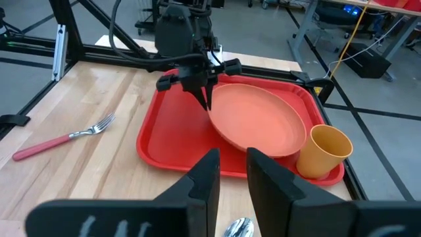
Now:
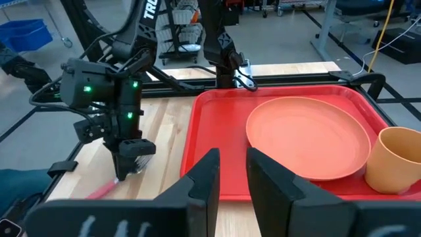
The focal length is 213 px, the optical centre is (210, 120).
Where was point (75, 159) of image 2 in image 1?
[27, 114]
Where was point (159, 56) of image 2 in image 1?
[135, 25]
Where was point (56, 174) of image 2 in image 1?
[4, 126]
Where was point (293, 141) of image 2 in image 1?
[245, 127]
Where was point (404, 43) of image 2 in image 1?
[364, 58]
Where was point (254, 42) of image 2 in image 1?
[235, 29]
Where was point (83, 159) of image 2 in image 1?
[37, 115]
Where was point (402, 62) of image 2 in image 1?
[360, 76]
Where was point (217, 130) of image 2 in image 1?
[179, 106]
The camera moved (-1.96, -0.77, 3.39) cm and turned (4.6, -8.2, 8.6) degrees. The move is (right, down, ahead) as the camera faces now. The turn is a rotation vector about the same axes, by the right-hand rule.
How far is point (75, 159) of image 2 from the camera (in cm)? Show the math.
Same point in image 1: (27, 114)
Lens distortion: small
With the camera's turn undone = (27, 114) rotated by (-4.6, 8.2, -8.6) degrees = (76, 154)
Disparity in y = 154 − 159 = -5 px, too small to triangulate
Depth ≈ 49.3 cm
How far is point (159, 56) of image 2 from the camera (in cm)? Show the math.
Same point in image 1: (135, 25)
Lens distortion: small
With the camera's turn undone = (135, 25) rotated by (-4.6, 8.2, -8.6) degrees = (158, 57)
Disparity in x = 158 − 159 = -1 px, too small to triangulate
Depth ≈ 279.4 cm
